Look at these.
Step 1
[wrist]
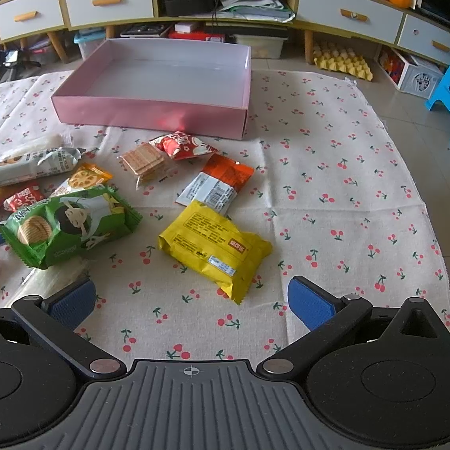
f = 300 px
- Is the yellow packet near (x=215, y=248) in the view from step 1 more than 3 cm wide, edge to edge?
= yes
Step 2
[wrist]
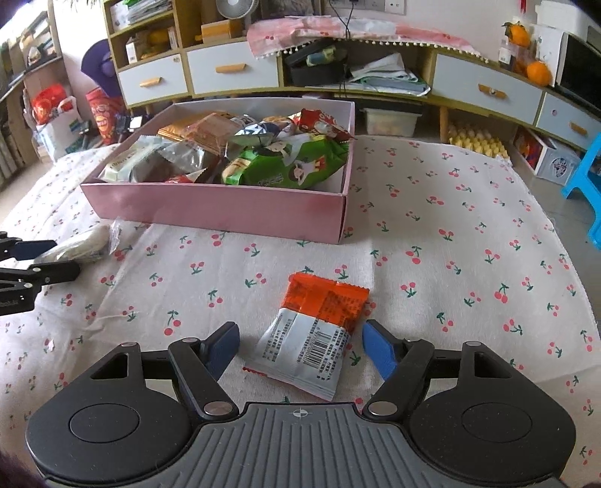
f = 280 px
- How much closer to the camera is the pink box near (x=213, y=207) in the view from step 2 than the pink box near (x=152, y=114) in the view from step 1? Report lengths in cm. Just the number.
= 13.6
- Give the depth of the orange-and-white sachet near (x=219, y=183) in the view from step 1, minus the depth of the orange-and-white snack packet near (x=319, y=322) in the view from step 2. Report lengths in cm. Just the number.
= 14.1
